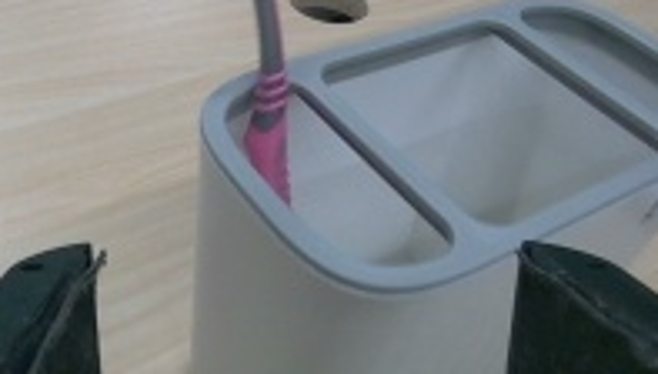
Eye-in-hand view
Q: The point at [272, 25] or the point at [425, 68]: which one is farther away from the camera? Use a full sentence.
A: Depth comparison of the point at [272, 25] and the point at [425, 68]: the farther is the point at [425, 68].
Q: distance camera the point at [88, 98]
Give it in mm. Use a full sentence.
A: The range from the camera to the point at [88, 98] is 351 mm.
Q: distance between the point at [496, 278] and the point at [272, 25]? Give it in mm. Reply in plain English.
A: Straight-line distance, the point at [496, 278] to the point at [272, 25]: 79 mm.
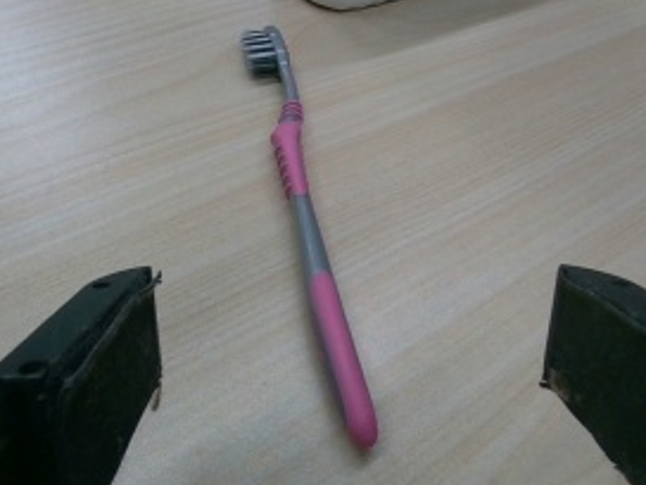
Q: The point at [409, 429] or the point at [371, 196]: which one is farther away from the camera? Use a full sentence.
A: Depth comparison of the point at [409, 429] and the point at [371, 196]: the farther is the point at [371, 196].
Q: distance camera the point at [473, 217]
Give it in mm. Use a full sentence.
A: The range from the camera to the point at [473, 217] is 184 mm.
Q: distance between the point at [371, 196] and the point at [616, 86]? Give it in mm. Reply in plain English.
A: Straight-line distance, the point at [371, 196] to the point at [616, 86]: 146 mm.
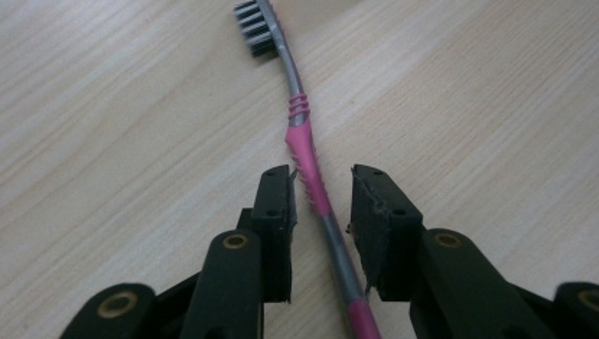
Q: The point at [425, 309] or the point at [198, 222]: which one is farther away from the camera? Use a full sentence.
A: Depth comparison of the point at [425, 309] and the point at [198, 222]: the farther is the point at [198, 222].
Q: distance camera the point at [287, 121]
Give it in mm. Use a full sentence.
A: The range from the camera to the point at [287, 121] is 137 mm.
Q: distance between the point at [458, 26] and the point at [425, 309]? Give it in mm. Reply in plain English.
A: Straight-line distance, the point at [458, 26] to the point at [425, 309]: 134 mm.
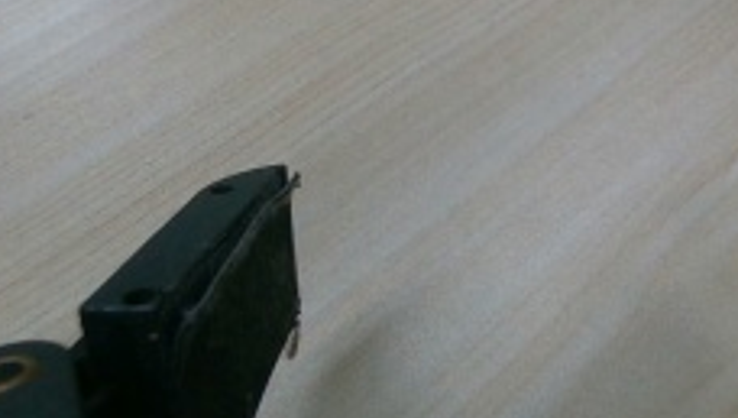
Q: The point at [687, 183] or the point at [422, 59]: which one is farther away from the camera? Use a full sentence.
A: Depth comparison of the point at [687, 183] and the point at [422, 59]: the farther is the point at [422, 59].
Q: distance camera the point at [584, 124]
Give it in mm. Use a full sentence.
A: The range from the camera to the point at [584, 124] is 136 mm.
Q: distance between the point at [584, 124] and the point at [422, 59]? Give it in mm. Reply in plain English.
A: Straight-line distance, the point at [584, 124] to the point at [422, 59]: 37 mm.
